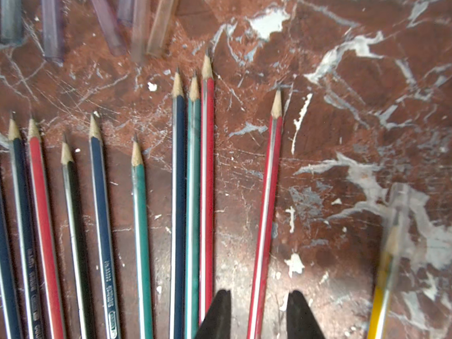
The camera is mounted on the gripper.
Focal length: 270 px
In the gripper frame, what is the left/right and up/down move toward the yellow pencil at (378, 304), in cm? 6.0 centimetres right and 3.7 centimetres down.
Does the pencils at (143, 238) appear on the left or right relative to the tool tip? Left.
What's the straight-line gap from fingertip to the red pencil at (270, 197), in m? 0.055 metres.
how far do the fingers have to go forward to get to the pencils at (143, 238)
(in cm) 5.6 centimetres.
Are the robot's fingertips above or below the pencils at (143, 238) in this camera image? Below.
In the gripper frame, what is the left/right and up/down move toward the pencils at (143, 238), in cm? 6.8 centimetres left and 2.6 centimetres down.
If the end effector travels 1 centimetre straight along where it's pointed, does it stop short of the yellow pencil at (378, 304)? Yes.
